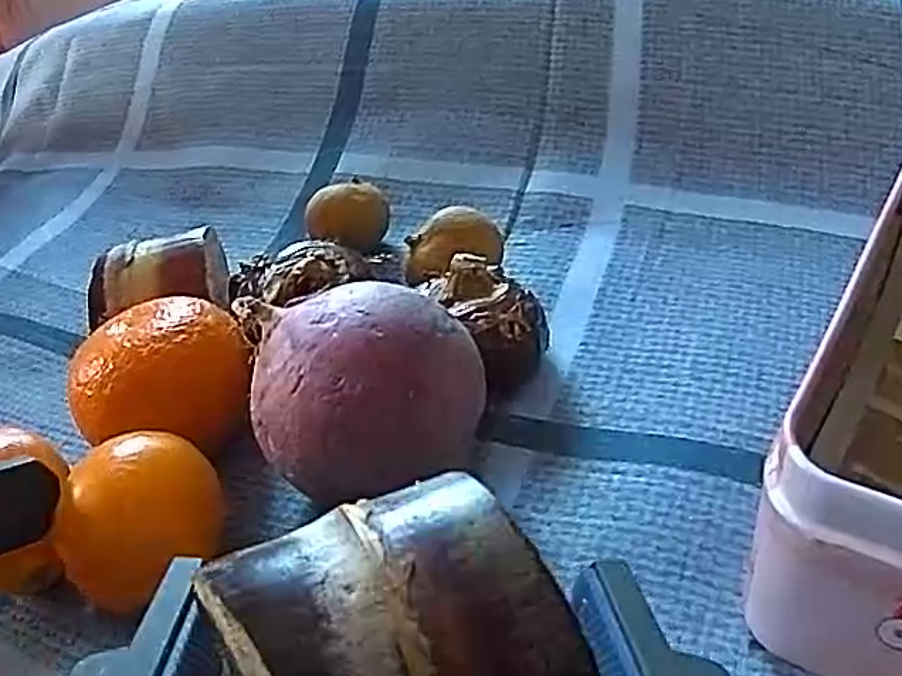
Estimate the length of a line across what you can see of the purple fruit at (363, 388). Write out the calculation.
True size ≈ 4.8 cm
Endpoints: (252, 427), (477, 349)
Size in the image = √((477 − 252)² + (427 − 349)²) = 238 px
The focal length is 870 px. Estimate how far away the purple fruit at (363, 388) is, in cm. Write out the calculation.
Depth = focal length × true size / size in the image = 870 × 4.8 / 238 = 17.5 cm
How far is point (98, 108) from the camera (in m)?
0.37
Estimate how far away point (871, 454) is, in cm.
17.6
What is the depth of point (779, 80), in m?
0.26
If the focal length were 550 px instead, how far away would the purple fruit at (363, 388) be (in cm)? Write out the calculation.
Depth = focal length × true size / size in the image = 550 × 4.8 / 238 = 11.1 cm
